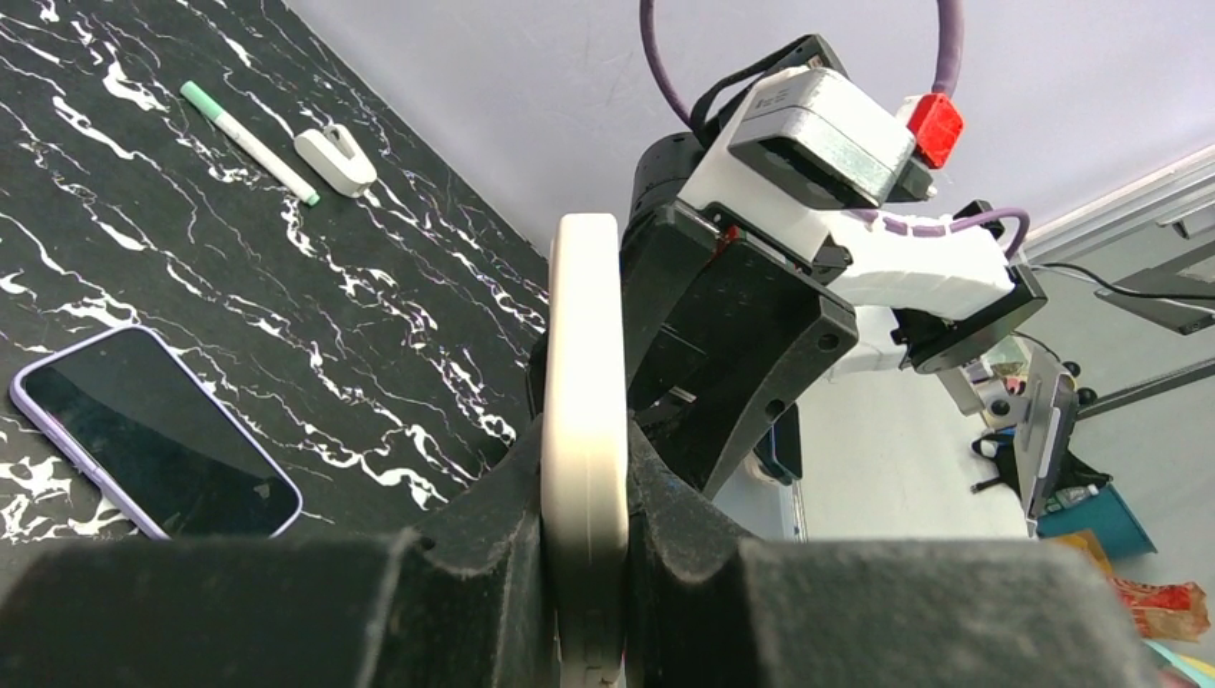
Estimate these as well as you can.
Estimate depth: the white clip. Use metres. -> 0.535 metres
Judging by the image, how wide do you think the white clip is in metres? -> 0.043 metres
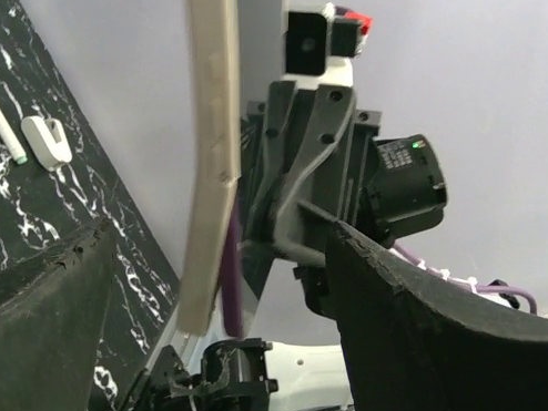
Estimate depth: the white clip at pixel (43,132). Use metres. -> 0.561 metres
